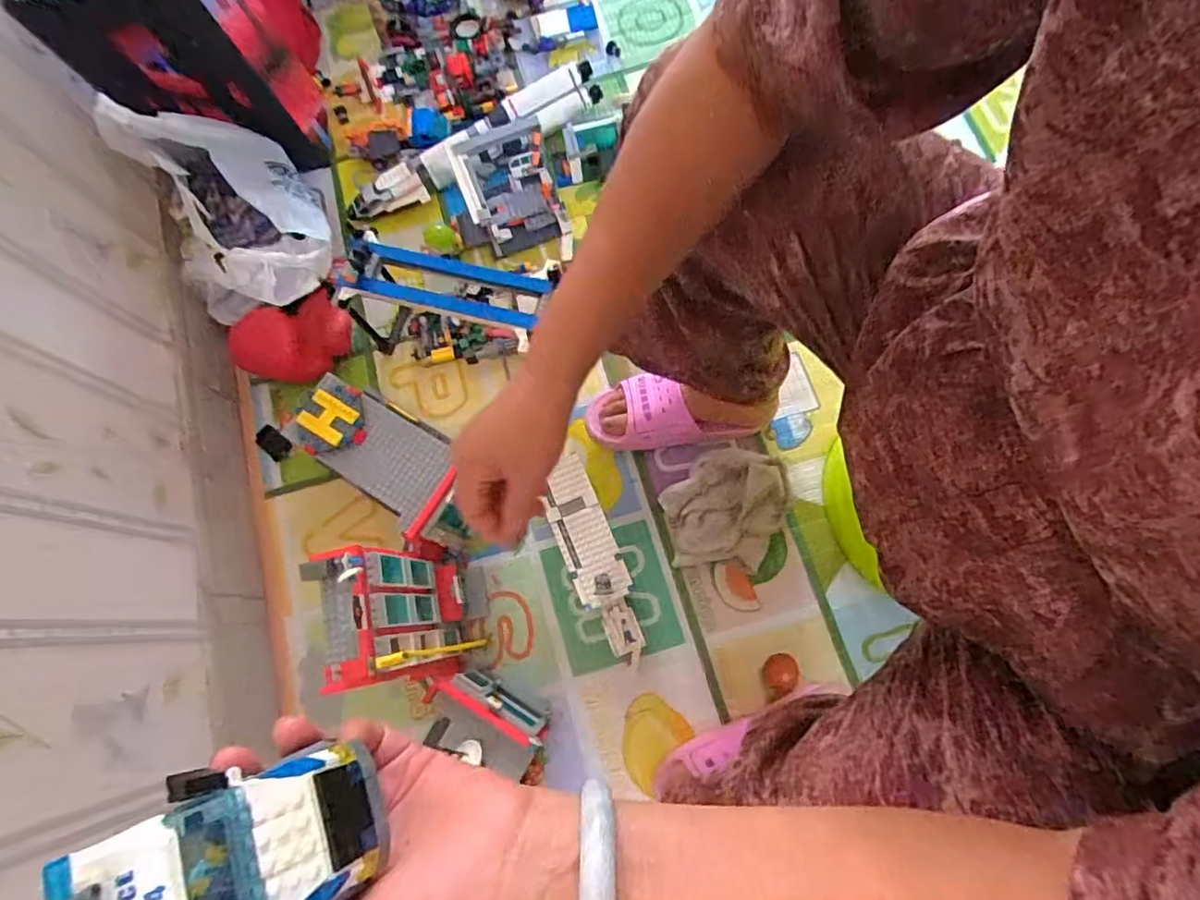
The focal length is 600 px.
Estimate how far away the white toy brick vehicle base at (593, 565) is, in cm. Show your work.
Edges: (558, 461), (634, 663)
True span ≈ 26.6 cm
Apparent span = √((634 - 558)² + (663 - 461)²) = 216 px
Distance = focal length × true span / apparent span = 600 × 26.6 / 216 = 73.9 cm
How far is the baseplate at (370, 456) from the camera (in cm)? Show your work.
Edges: (310, 389), (451, 507)
True span ≈ 22.0 cm
Apparent span = √((451 - 310)² + (507 - 389)²) = 184 px
Distance = focal length × true span / apparent span = 600 × 22.0 / 184 = 71.7 cm
